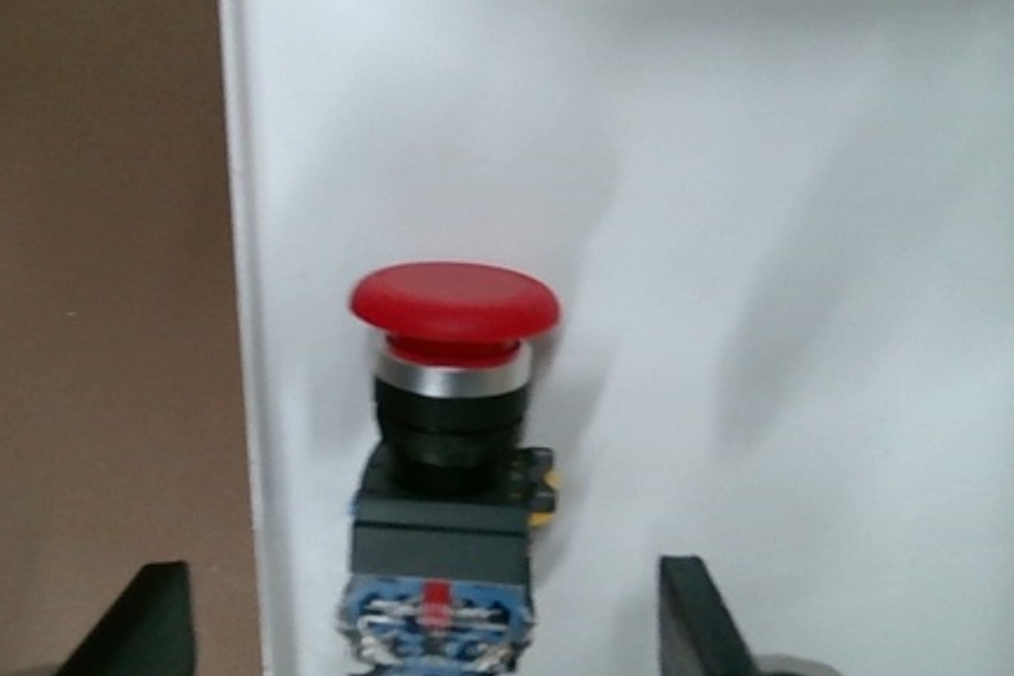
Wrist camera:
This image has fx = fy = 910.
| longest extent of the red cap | 3.9 cm |
